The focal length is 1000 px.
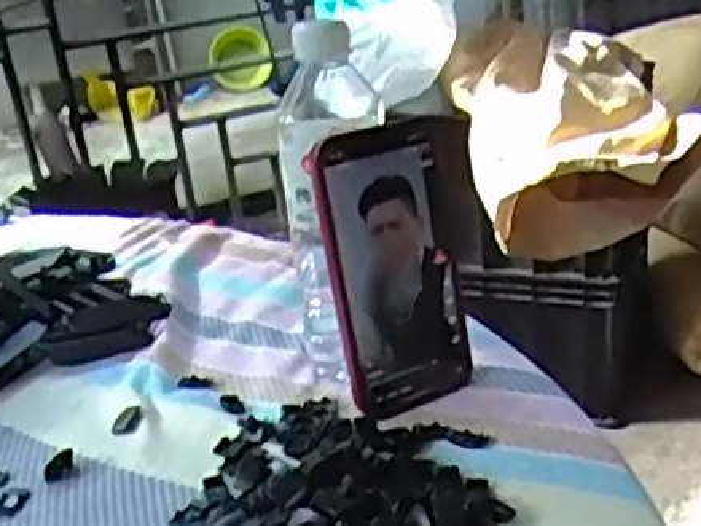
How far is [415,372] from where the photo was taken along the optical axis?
57.3cm

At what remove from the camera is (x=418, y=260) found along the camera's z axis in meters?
0.562

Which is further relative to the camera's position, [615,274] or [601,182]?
[615,274]

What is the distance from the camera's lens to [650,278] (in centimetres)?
199.7

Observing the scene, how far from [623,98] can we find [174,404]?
1361mm

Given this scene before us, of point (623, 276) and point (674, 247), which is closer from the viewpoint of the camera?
point (623, 276)

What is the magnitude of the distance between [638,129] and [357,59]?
2.089 feet

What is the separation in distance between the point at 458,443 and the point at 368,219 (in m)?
0.131

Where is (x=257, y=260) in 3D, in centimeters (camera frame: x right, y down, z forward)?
(-7.3, -0.2, 79.0)

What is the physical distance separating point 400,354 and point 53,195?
2369 millimetres

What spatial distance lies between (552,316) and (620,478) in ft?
4.805

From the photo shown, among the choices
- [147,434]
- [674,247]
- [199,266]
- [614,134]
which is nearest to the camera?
[147,434]

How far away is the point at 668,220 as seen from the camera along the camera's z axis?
2.384 meters

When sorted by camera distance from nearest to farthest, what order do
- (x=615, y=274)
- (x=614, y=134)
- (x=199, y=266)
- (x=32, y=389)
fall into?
(x=32, y=389), (x=199, y=266), (x=614, y=134), (x=615, y=274)

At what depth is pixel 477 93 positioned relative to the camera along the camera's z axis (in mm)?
1842

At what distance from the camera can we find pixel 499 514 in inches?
18.36

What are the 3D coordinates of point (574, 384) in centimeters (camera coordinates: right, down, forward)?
(45.6, 24.8, 201.3)

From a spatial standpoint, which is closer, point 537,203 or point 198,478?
point 198,478

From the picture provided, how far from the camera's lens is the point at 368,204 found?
54.7cm

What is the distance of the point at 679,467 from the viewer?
71.69 inches

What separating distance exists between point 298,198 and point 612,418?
1.589m

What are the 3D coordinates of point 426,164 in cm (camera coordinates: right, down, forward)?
(4.3, -5.5, 56.1)

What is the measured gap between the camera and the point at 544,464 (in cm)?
50.2
